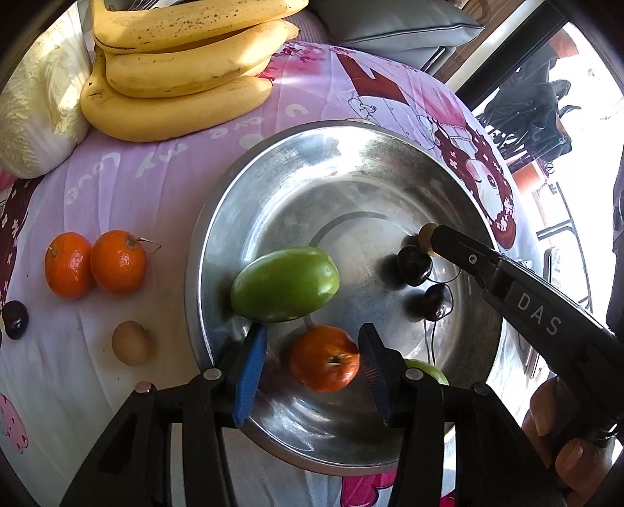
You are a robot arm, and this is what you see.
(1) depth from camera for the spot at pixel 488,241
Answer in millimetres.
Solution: 166 millimetres
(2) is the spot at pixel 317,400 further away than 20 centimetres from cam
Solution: no
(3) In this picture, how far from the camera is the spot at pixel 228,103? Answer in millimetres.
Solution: 147 millimetres
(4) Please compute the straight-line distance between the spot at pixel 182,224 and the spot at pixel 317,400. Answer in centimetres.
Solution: 13.6 centimetres
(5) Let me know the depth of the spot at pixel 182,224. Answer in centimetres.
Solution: 13.1 centimetres
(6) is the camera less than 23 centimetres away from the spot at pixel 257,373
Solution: yes
